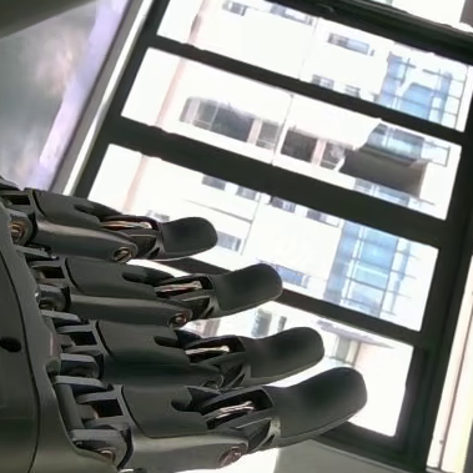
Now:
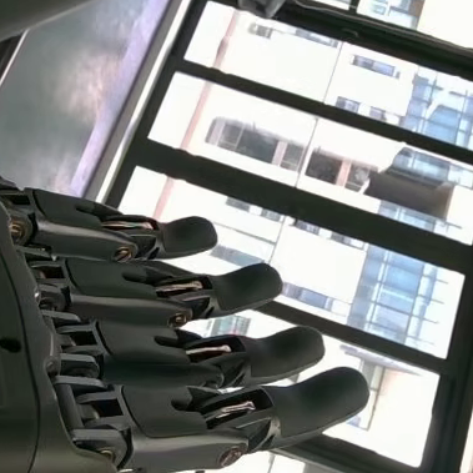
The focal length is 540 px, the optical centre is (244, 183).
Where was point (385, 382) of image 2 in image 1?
[360, 356]
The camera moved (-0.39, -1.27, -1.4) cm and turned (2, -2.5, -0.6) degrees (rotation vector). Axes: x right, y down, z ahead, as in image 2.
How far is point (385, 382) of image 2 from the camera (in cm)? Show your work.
In image 1: (360, 356)
Lens distortion: small
With the camera's turn undone = (360, 356) rotated by (-2, 2.5, 0.6) degrees = (384, 380)
Parallax in y = 380 - 382 = -2 px, too small to triangulate
Depth ~ 210.2 cm
